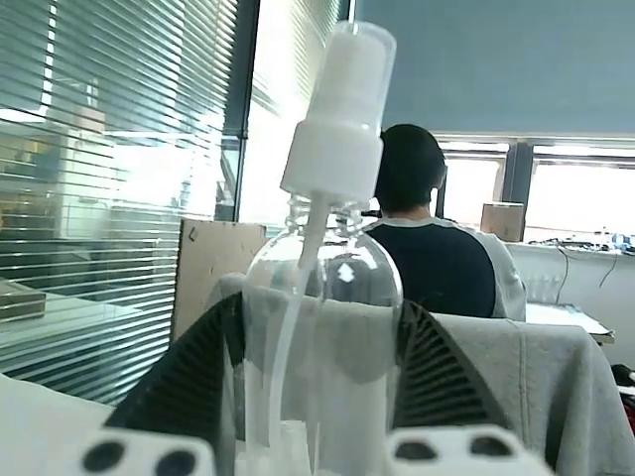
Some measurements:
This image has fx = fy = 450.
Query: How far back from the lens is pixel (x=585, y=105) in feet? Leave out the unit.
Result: 6.6
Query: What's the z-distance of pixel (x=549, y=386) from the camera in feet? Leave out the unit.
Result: 1.6
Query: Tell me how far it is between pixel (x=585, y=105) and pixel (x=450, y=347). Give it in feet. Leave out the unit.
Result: 7.6
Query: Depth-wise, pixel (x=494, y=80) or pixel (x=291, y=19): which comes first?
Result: pixel (x=291, y=19)
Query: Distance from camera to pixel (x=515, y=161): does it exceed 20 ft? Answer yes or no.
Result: No
